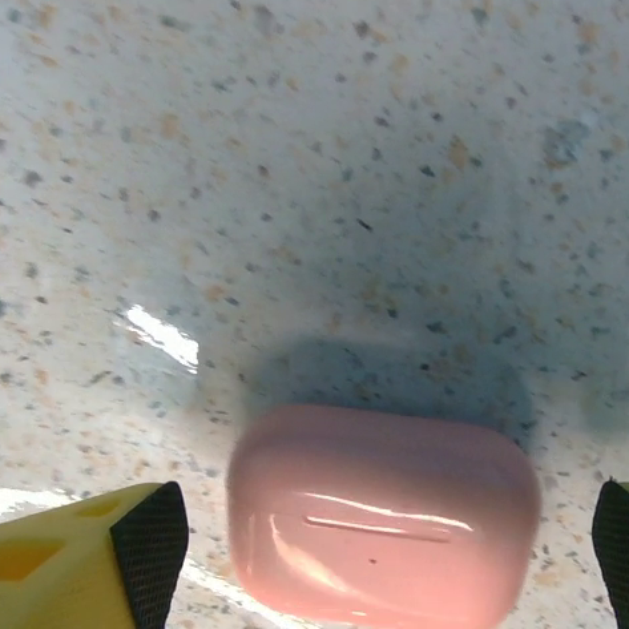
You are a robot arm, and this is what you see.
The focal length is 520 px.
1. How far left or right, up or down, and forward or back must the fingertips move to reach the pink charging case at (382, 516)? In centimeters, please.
0.1 cm to the left, 0.2 cm down, 0.0 cm back
